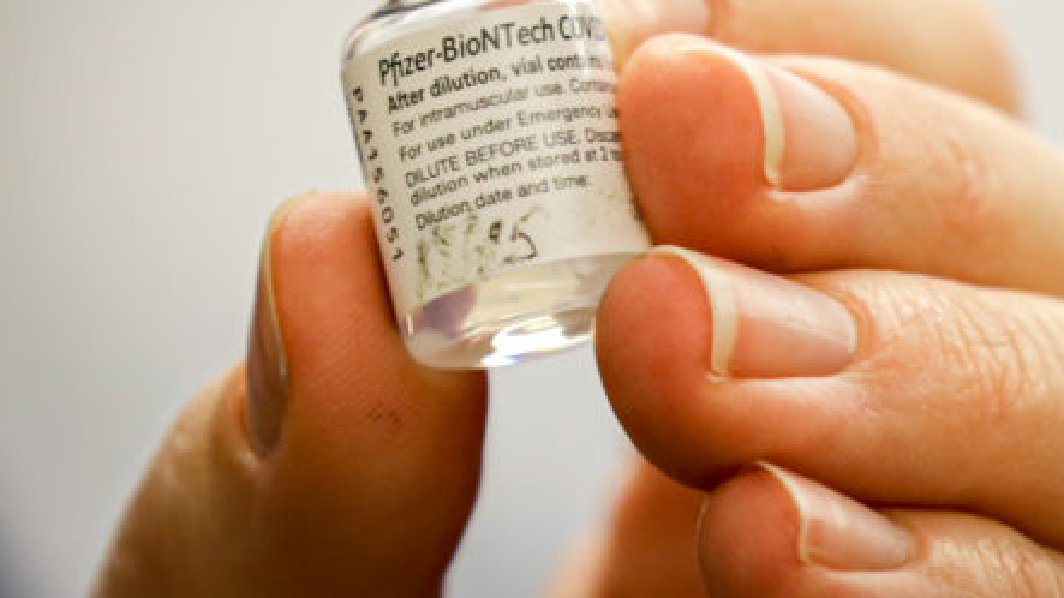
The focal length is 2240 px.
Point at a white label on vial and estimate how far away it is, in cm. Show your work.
Pixel: (491, 147)
Edge pixels: (390, 279), (596, 15)
Size in pixels = √((596 - 390)² + (279 - 15)²) = 335 px
Physical size ≈ 2.0 cm
Distance from the camera = focal length · physical size / size in pixels = 2240 · 2.0 / 335 = 13.4 cm
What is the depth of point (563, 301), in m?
0.135
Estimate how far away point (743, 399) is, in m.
0.134
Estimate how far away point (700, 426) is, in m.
0.134
